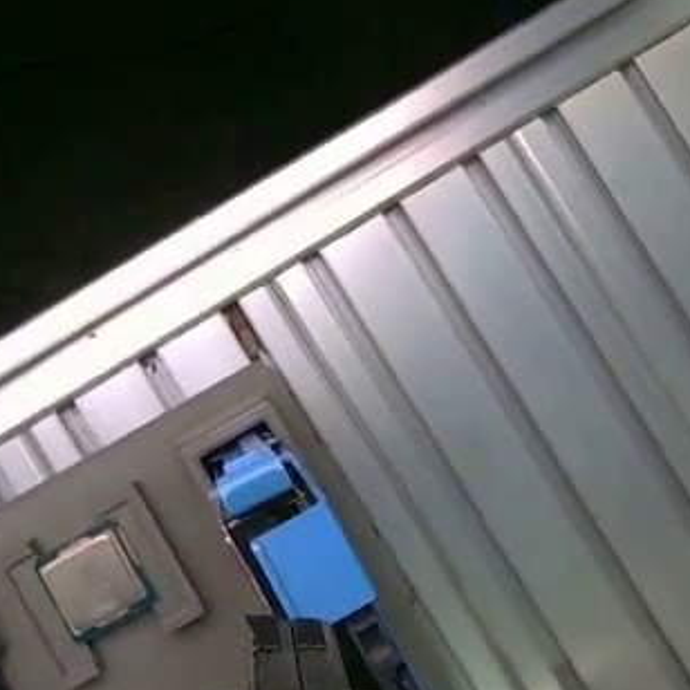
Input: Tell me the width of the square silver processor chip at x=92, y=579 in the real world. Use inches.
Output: Maybe 1.3 inches.
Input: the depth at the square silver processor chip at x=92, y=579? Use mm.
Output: Its depth is about 342 millimetres.
